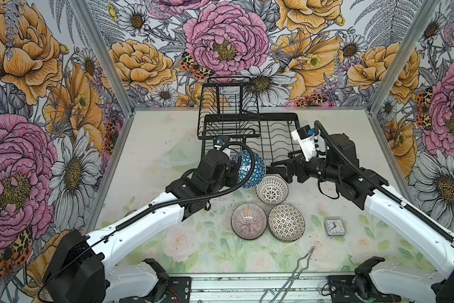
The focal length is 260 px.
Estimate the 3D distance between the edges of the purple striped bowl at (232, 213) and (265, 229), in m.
0.12
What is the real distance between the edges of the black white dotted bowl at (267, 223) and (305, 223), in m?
0.12
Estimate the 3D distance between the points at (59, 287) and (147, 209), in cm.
17.5
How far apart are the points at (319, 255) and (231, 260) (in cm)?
28.4
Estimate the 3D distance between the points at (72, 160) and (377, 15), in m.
1.19
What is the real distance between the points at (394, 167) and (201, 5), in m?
1.00
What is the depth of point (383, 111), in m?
1.21
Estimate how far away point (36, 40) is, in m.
0.71
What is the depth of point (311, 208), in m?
0.93
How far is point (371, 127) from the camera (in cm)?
117.9
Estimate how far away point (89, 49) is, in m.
0.96
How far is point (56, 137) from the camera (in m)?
0.79
